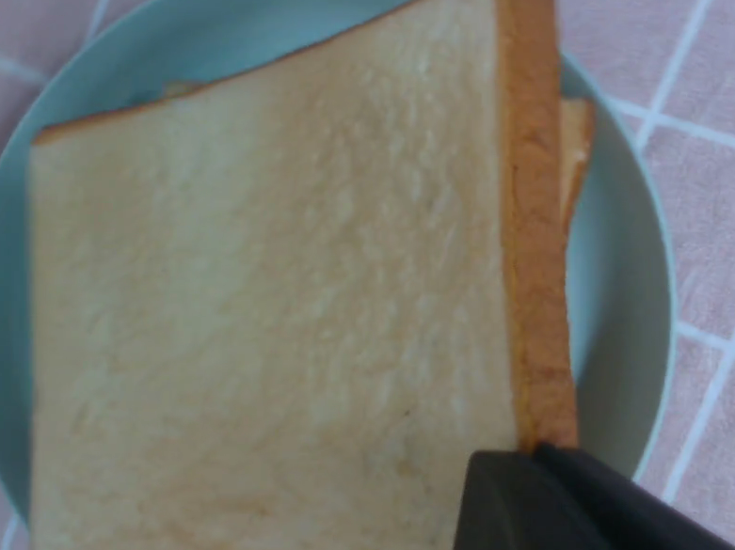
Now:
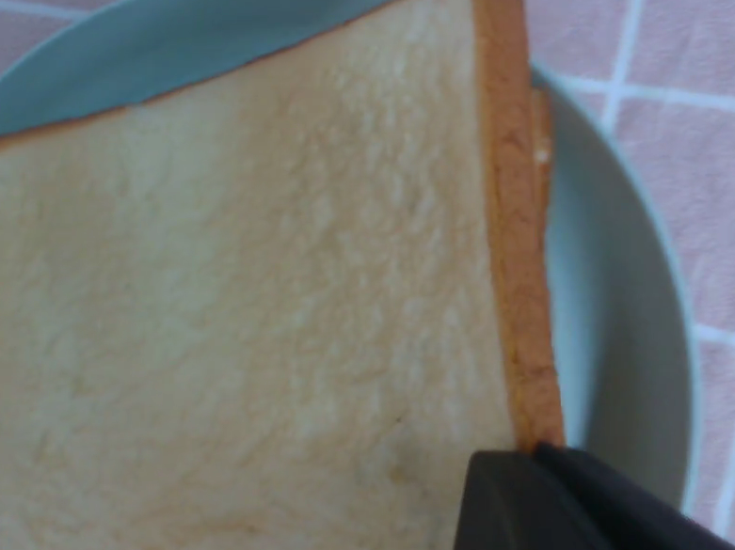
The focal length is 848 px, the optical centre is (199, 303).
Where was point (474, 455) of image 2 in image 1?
on the gripper
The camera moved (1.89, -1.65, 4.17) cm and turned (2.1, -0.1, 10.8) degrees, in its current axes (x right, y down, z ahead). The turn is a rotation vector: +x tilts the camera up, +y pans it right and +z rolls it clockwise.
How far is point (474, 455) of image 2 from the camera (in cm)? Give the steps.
Match in image 1: it moves with the camera, so can't triangulate
Depth ≈ 11.3 cm
